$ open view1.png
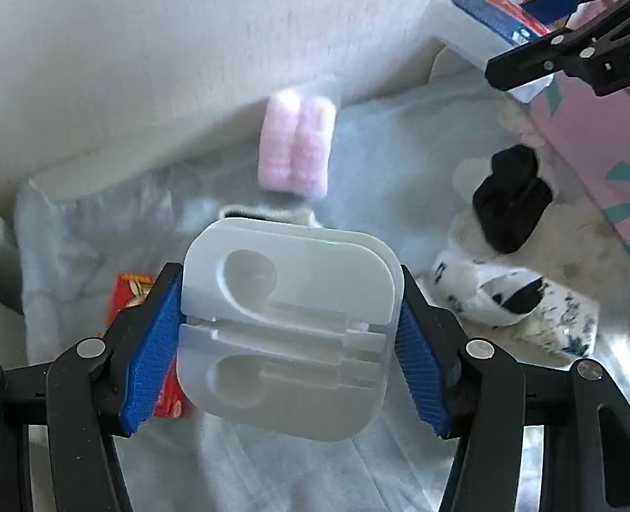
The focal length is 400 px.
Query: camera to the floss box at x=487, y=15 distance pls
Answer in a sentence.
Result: The distance between the lens and the floss box at x=487, y=15 is 18.4 cm.
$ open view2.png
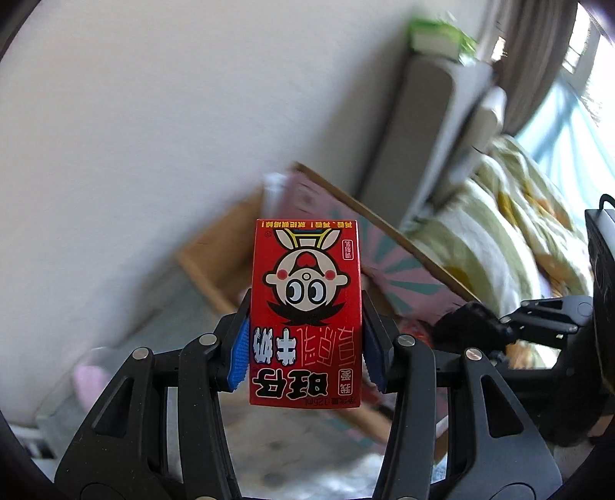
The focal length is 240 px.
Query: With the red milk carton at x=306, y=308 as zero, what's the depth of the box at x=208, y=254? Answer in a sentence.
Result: The distance from the camera to the box at x=208, y=254 exceeds that to the red milk carton at x=306, y=308 by 15.5 cm.
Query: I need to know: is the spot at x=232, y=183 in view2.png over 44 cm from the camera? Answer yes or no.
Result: no
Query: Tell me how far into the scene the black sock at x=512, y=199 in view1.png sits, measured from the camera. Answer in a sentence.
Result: Measured from the camera, the black sock at x=512, y=199 in view1.png is 27.1 cm away.
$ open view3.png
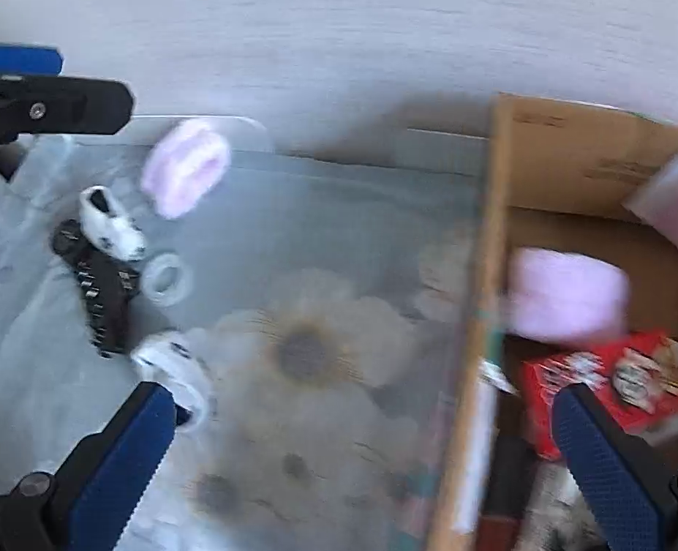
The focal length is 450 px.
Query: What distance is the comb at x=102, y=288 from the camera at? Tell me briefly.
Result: The comb at x=102, y=288 sits 30.8 cm from the camera.
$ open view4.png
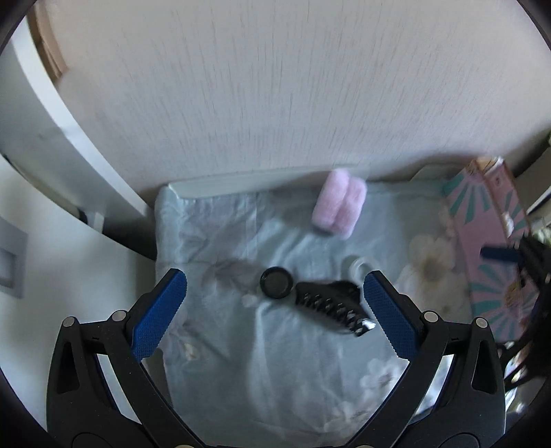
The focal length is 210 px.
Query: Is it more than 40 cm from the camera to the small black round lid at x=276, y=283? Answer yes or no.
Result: no
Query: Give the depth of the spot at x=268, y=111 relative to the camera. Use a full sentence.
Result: The camera's distance to the spot at x=268, y=111 comes out to 16.9 cm.
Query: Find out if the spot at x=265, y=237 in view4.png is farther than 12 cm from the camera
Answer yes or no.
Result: yes
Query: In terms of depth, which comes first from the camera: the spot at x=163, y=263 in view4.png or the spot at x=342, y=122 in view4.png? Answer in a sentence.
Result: Of the spot at x=163, y=263 in view4.png and the spot at x=342, y=122 in view4.png, nearest the camera position is the spot at x=342, y=122 in view4.png.
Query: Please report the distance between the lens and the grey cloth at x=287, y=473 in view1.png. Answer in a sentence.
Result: The range from the camera to the grey cloth at x=287, y=473 in view1.png is 21.9 cm.
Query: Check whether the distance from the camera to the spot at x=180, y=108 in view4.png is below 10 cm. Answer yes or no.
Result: no
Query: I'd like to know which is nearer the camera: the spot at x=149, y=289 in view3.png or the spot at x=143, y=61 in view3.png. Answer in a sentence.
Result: Between the spot at x=149, y=289 in view3.png and the spot at x=143, y=61 in view3.png, the lens is nearest to the spot at x=143, y=61 in view3.png.
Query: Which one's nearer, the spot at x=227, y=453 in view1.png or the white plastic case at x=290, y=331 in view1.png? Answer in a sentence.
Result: Of the spot at x=227, y=453 in view1.png and the white plastic case at x=290, y=331 in view1.png, the camera is closer to the white plastic case at x=290, y=331 in view1.png.
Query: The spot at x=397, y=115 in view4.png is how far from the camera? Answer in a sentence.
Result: Relative to the camera, the spot at x=397, y=115 in view4.png sits at a depth of 18.0 cm.
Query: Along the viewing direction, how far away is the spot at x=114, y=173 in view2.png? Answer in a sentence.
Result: From where the picture was taken, the spot at x=114, y=173 in view2.png is about 13.5 cm away.
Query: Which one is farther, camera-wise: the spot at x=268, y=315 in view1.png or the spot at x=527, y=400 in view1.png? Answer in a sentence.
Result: Measured from the camera, the farther of the spot at x=268, y=315 in view1.png and the spot at x=527, y=400 in view1.png is the spot at x=268, y=315 in view1.png.
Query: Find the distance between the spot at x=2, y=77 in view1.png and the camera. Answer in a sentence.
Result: Seen from the camera, the spot at x=2, y=77 in view1.png lies at a depth of 17.2 cm.
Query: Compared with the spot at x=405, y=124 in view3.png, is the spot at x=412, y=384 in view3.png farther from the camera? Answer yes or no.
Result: no
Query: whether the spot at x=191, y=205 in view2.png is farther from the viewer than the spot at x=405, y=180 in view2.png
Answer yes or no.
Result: no
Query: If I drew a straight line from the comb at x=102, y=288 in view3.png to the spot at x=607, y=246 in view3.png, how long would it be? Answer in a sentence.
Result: The vector from the comb at x=102, y=288 in view3.png to the spot at x=607, y=246 in view3.png has a length of 36.3 cm.
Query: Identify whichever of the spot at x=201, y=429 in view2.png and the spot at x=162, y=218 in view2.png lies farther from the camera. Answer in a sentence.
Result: As for the spot at x=201, y=429 in view2.png and the spot at x=162, y=218 in view2.png, the farther away is the spot at x=162, y=218 in view2.png.
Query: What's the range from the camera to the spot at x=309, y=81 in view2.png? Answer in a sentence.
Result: The distance between the lens and the spot at x=309, y=81 in view2.png is 23.6 cm.
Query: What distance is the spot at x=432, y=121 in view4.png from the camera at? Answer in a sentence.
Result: Judging by eye, the spot at x=432, y=121 in view4.png is 18.0 cm from the camera.
